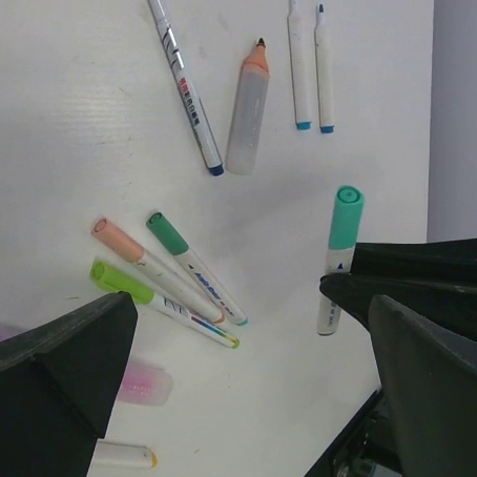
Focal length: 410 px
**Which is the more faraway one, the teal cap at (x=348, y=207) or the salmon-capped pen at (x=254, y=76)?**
salmon-capped pen

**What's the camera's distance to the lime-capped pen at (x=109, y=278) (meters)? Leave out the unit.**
0.235

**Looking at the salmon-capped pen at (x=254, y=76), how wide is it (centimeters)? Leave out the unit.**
2.1

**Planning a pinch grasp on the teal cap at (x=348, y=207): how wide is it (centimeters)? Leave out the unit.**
1.2

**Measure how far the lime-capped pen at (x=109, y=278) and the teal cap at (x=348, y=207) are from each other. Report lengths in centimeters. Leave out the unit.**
14.3

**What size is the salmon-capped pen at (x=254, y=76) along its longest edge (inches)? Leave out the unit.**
4.0

